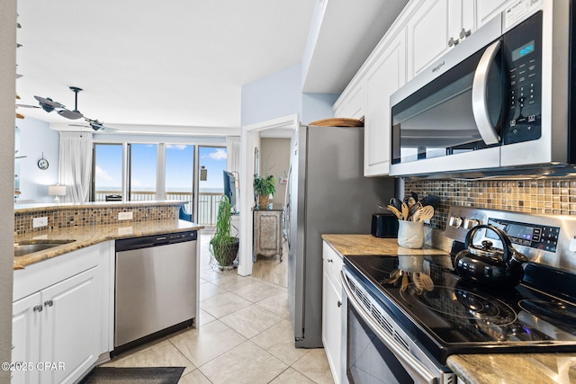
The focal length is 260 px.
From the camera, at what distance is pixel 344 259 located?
1278 mm

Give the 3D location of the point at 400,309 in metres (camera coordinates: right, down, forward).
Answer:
(0.31, 0.33, 0.71)

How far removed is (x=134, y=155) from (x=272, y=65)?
202 inches

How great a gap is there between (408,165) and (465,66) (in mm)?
466

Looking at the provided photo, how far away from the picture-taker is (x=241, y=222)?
3.50m

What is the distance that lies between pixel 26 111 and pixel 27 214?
487 cm

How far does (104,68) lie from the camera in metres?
3.18

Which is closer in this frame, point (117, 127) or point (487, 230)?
point (487, 230)

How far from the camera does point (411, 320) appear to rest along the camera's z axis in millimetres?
652

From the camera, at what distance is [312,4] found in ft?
6.69

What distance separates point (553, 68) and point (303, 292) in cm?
174

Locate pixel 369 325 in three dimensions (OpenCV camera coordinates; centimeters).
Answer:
(28, 45, 87)

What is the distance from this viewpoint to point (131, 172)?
6531 mm

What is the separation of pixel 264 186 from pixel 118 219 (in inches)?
87.1

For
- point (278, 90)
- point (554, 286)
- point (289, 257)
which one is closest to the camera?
point (554, 286)

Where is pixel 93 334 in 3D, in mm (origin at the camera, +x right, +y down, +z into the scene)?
(-1215, 892, 1598)

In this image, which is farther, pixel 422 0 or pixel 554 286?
pixel 422 0

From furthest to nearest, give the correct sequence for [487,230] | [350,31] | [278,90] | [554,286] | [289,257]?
[278,90] → [289,257] → [350,31] → [487,230] → [554,286]

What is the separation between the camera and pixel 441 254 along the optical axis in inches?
52.2

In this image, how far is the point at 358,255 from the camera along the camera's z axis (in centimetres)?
129

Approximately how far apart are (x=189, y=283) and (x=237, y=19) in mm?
2309

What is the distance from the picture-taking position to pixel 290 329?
216 cm

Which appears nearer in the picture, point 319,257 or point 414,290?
point 414,290
